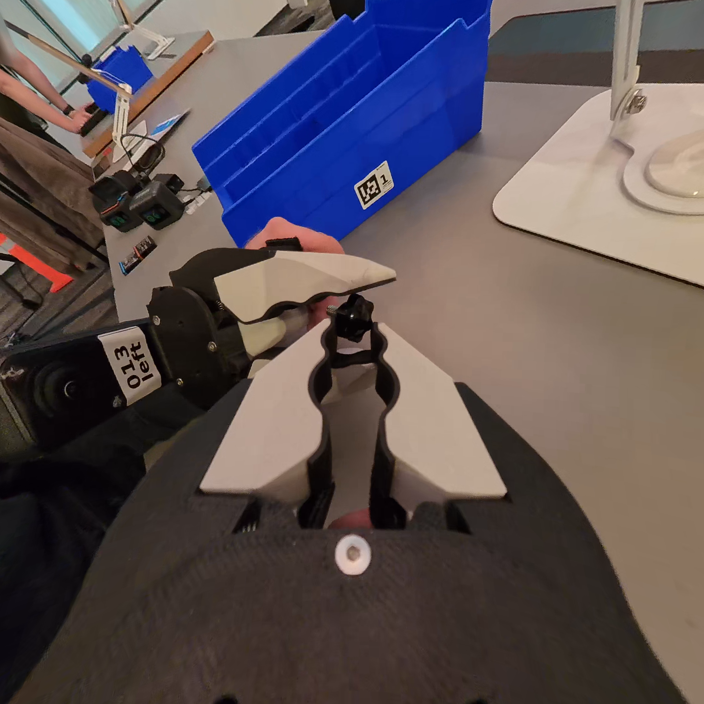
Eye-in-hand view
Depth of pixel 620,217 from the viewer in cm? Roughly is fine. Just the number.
21

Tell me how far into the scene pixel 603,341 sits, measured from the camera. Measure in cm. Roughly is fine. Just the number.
18

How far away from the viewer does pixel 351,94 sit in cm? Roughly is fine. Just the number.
40

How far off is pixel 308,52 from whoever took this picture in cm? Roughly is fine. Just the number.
36

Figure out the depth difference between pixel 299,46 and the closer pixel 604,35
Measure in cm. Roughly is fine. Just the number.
45

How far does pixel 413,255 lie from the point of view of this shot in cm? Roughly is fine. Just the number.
28

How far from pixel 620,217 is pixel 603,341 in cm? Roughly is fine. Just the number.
10

